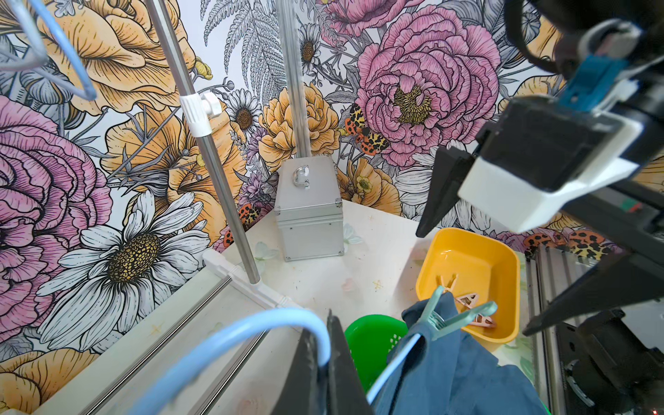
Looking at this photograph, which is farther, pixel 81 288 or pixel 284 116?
pixel 284 116

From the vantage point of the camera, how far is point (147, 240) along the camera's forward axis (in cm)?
50.9

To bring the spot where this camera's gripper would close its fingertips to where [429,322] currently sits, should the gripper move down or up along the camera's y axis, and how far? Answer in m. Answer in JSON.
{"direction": "down", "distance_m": 0.047}

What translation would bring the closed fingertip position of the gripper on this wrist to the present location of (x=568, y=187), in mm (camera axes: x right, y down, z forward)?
(90, -55, -9)

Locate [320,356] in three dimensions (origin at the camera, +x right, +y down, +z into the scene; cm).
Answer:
(-0.1, 4.6, 7.3)

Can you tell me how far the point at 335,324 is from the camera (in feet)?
0.292

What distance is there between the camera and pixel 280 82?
28.63 inches

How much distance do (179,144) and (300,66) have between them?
0.426 meters

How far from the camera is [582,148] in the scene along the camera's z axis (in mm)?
77

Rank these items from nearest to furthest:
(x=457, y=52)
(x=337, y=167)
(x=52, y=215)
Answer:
1. (x=52, y=215)
2. (x=457, y=52)
3. (x=337, y=167)

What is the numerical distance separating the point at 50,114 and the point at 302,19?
584 mm

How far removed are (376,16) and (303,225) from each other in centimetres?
49.5

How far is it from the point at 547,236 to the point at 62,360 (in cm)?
107.5

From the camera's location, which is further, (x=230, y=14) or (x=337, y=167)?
(x=337, y=167)

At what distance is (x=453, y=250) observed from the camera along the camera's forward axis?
1.933ft

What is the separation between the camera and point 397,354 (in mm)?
175

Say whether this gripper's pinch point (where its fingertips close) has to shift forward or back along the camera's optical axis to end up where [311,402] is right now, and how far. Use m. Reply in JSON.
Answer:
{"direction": "back", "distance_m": 0.036}

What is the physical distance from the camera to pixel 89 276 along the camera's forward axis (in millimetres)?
436

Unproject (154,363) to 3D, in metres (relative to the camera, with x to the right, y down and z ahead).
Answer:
(-0.325, 0.291, 0.444)

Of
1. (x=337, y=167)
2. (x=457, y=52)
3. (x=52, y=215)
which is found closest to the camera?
(x=52, y=215)

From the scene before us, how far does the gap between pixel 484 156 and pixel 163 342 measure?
610mm

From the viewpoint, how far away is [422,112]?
1.962ft

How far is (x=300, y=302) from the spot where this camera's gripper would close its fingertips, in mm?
466

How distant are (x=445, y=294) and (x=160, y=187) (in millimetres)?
563

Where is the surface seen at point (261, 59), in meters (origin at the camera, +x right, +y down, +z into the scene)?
(-0.176, -0.369, 0.649)

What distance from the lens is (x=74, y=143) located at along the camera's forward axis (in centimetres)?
38.1
